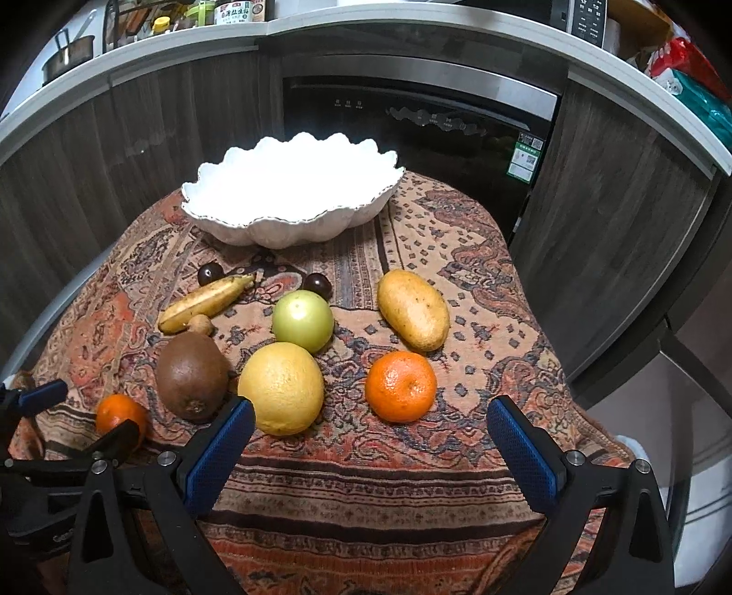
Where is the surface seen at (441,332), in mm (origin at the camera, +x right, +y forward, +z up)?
(54, 209, -13)

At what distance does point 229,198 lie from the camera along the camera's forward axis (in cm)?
34.4

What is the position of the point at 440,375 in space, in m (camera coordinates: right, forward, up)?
(0.055, 0.212, -0.047)

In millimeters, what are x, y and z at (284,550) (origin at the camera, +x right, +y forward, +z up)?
(-52, 121, -143)

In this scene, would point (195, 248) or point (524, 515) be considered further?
point (195, 248)

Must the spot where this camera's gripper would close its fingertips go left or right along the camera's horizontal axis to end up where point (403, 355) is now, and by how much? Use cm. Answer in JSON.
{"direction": "right", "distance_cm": 2.1}

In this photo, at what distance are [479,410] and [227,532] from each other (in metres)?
0.198

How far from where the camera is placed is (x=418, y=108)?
411 millimetres

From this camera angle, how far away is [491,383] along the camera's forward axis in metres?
0.207

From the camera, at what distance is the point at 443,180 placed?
19.33 inches

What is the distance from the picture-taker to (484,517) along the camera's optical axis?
0.140 m

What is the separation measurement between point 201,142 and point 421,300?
60.5 centimetres

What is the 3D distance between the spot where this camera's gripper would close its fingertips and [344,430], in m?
0.068

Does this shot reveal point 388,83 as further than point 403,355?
Yes

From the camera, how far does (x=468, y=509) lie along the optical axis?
0.145 meters

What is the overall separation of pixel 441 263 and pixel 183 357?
0.262 meters

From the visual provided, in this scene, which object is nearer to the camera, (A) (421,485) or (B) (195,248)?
(A) (421,485)

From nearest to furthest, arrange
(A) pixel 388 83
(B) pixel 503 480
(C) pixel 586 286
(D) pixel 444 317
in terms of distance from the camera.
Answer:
(B) pixel 503 480, (D) pixel 444 317, (A) pixel 388 83, (C) pixel 586 286

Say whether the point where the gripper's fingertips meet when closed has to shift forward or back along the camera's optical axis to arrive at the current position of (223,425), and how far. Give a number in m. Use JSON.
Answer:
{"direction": "back", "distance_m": 0.044}

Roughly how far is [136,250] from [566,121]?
677 mm

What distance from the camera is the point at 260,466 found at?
15.6cm

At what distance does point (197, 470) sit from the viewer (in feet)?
0.203

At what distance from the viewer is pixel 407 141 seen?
18.58 inches

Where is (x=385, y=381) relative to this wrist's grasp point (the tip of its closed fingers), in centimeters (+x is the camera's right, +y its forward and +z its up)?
(0.8, 4.1, -0.4)

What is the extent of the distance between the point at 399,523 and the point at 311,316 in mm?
153

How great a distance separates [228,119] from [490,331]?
0.682m

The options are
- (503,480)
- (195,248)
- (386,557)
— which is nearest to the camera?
(386,557)
